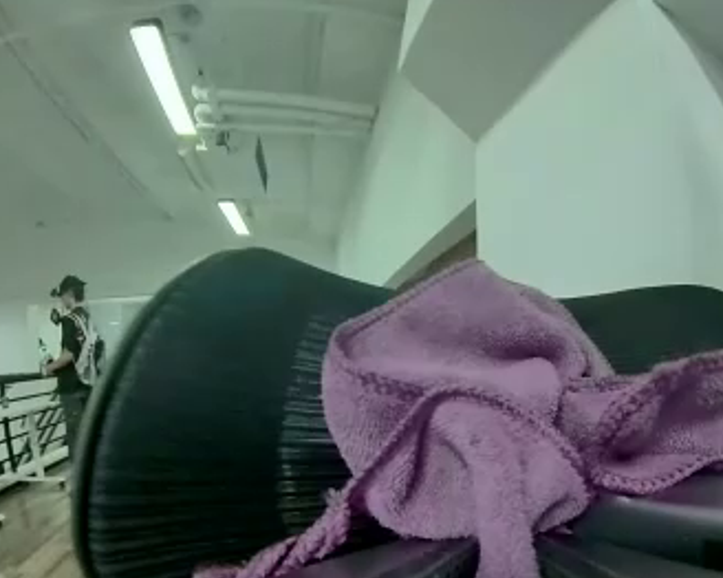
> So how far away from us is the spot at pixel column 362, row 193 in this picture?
It's 2.70 metres away.
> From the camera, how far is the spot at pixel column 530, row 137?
Somewhere near 0.46 metres.
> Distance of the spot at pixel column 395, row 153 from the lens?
Close to 1.73 metres.
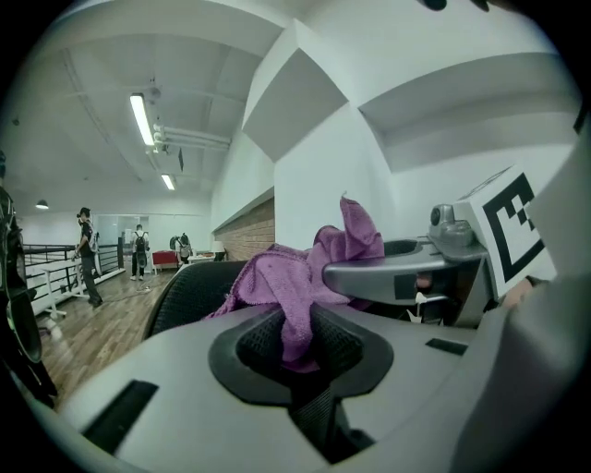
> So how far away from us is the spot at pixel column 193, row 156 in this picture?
It's 2.41 metres away.
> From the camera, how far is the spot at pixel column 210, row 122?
Somewhere near 1.68 metres.
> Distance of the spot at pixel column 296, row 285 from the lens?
Close to 0.10 metres.
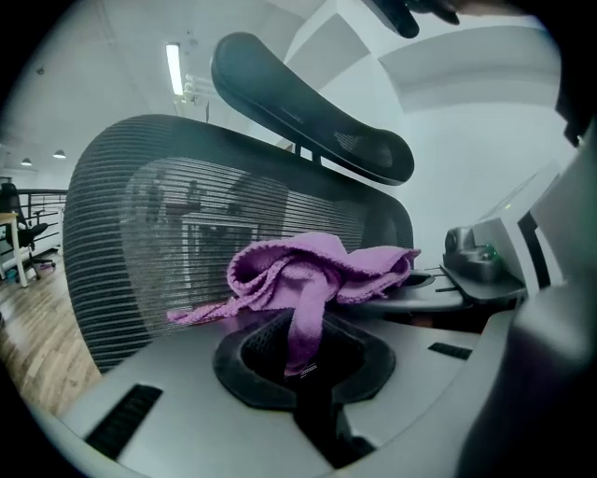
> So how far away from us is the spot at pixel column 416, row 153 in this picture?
It's 0.34 metres away.
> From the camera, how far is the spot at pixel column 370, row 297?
Somewhere near 0.10 metres.
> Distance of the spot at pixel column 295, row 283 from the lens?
Close to 0.10 metres.
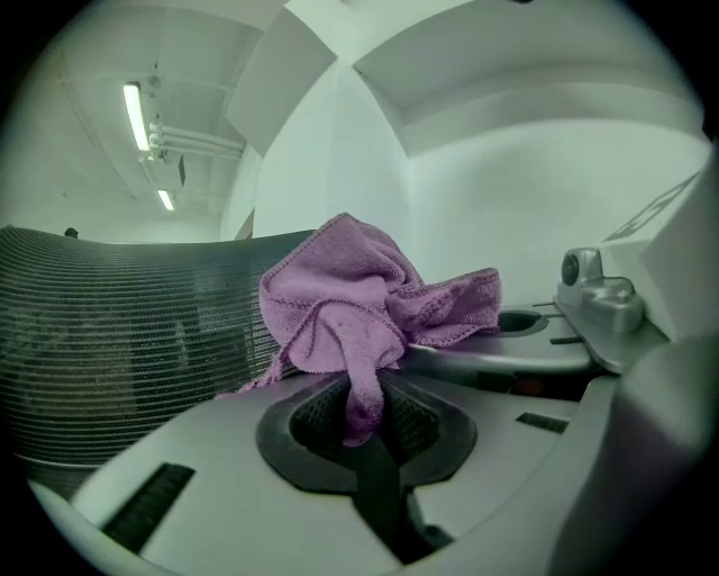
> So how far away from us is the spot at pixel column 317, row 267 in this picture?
It's 0.11 metres away.
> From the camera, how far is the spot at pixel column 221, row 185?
Somewhere near 2.39 metres.
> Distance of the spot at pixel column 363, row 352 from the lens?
Close to 0.09 metres.
